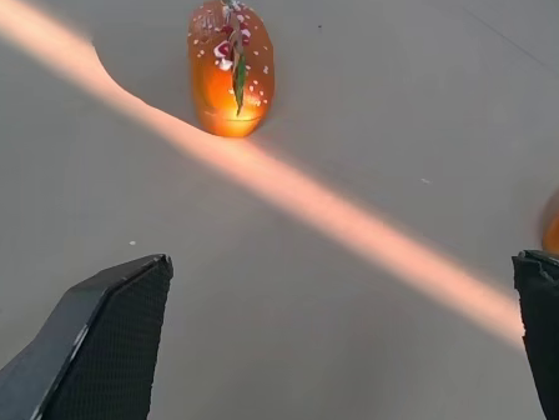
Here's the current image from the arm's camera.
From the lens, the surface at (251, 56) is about 10 in away.
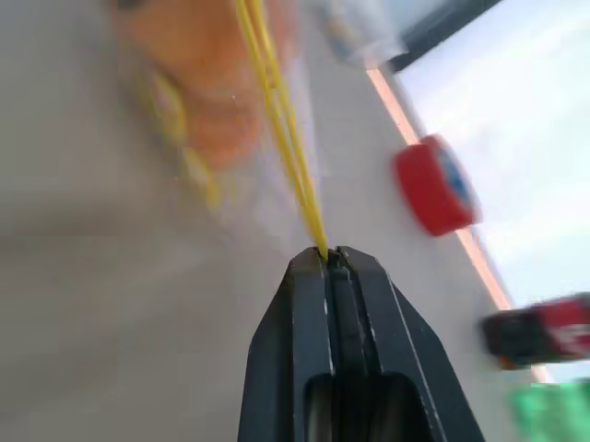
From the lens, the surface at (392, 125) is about 18 in away.
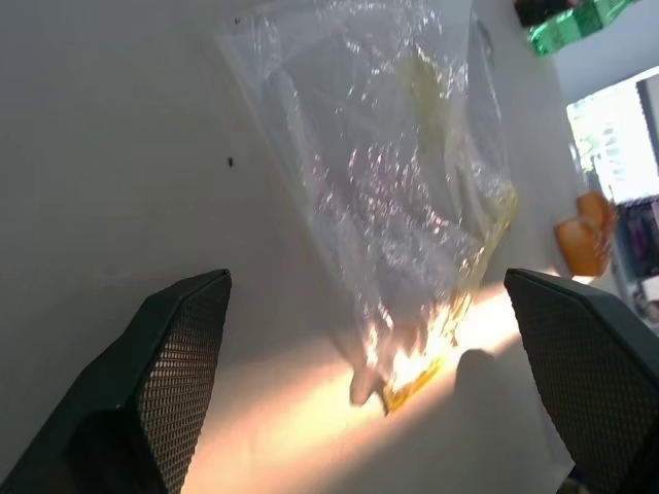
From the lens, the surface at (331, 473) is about 5 in away.
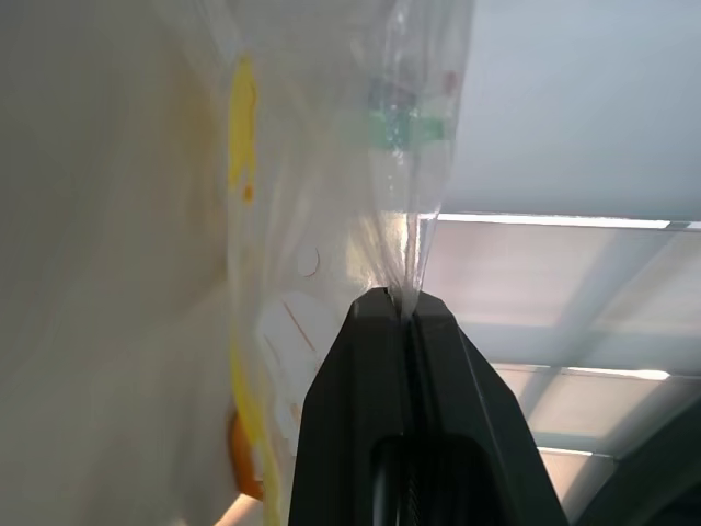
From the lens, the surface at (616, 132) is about 32 in away.
